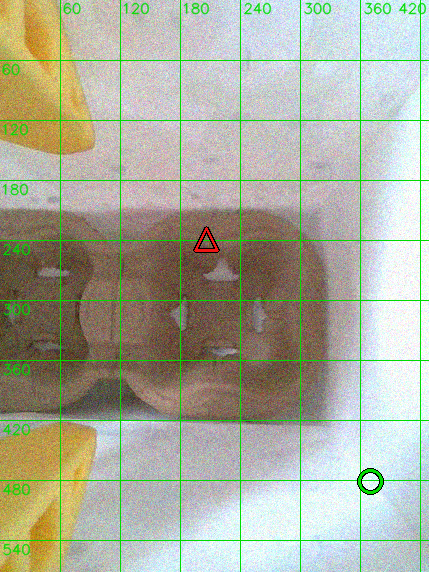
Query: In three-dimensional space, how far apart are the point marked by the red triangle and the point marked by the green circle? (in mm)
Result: 127
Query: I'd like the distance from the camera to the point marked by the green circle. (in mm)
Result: 131
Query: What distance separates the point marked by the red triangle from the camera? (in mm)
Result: 184
